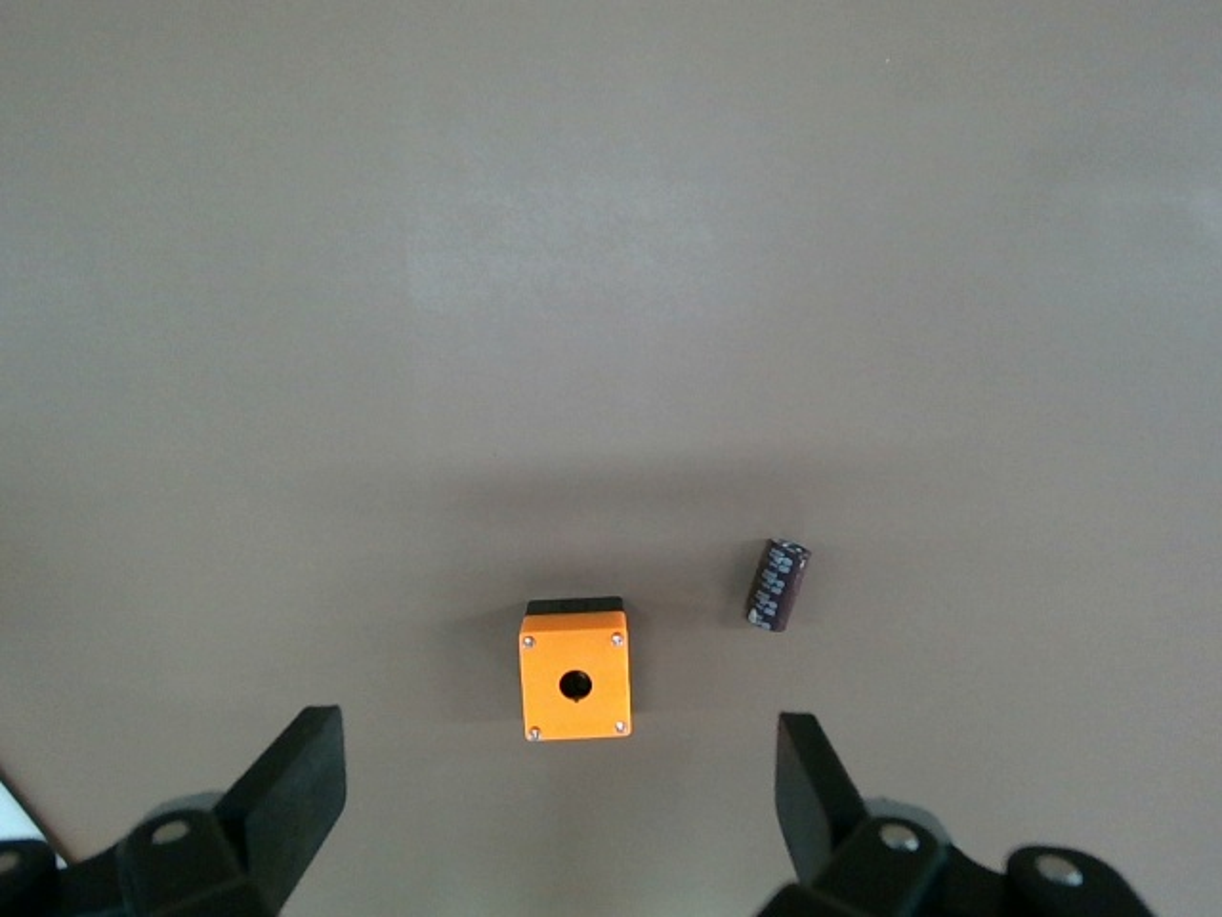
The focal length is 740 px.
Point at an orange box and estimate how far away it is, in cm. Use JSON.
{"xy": [575, 639], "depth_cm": 49.1}
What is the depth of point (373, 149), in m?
0.493
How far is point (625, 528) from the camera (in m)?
0.542
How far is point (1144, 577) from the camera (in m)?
0.561
